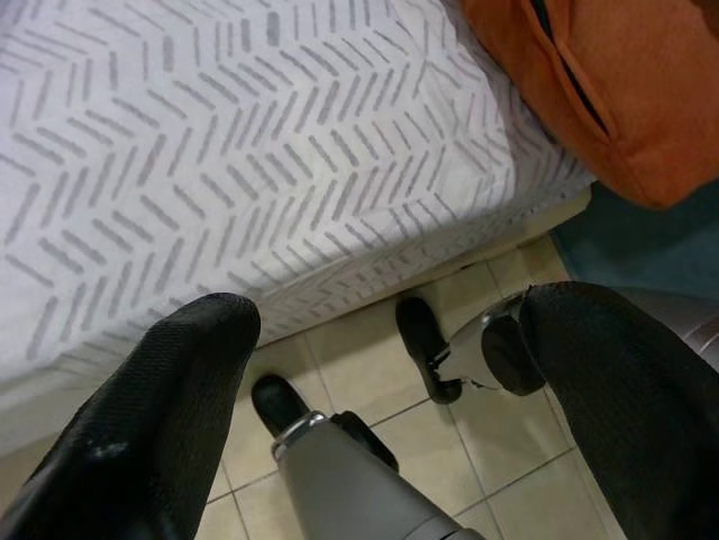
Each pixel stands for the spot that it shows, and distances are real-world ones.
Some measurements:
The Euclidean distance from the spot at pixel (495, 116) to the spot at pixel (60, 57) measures 32.1 cm.
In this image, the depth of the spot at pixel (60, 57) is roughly 30.4 cm.
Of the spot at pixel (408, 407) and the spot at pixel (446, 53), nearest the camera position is the spot at pixel (446, 53).
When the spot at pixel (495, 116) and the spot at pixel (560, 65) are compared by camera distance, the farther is the spot at pixel (495, 116).
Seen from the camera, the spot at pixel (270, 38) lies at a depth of 33.9 cm.
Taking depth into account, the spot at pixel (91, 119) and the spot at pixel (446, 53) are 26.8 cm apart.
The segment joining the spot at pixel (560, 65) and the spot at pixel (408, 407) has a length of 58.2 cm.
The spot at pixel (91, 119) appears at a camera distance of 30.0 cm.
